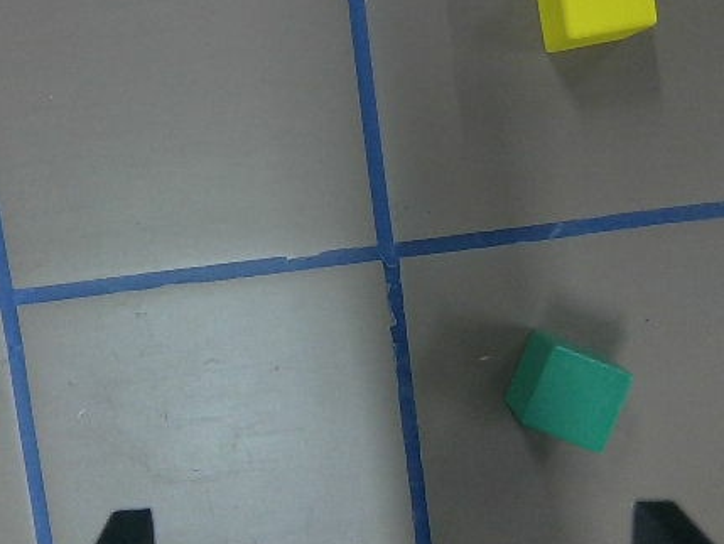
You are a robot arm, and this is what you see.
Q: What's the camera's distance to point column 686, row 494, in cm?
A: 51.1cm
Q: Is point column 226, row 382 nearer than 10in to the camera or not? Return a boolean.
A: false
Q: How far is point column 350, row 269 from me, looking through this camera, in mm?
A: 485mm
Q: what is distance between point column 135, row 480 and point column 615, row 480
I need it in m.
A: 0.305m
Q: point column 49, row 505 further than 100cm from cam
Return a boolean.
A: false
